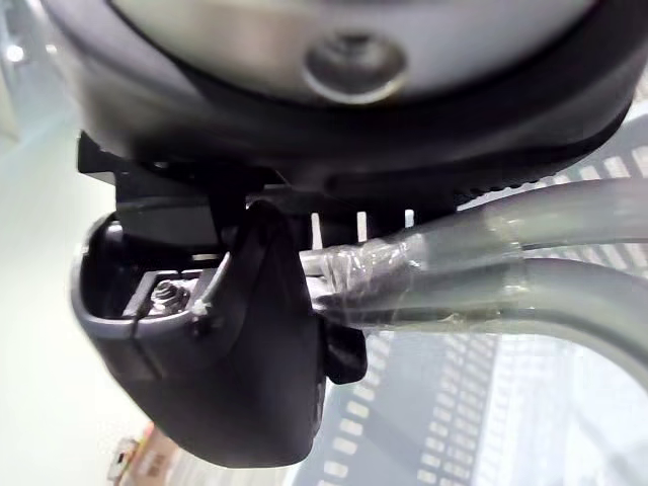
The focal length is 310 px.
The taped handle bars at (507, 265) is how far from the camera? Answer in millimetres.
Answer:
64 mm
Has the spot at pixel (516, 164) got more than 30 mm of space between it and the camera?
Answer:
Yes
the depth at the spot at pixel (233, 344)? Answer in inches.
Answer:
2.0 in
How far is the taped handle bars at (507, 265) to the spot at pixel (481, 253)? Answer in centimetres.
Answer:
0.6 cm
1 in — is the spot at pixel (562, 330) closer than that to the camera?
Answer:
No
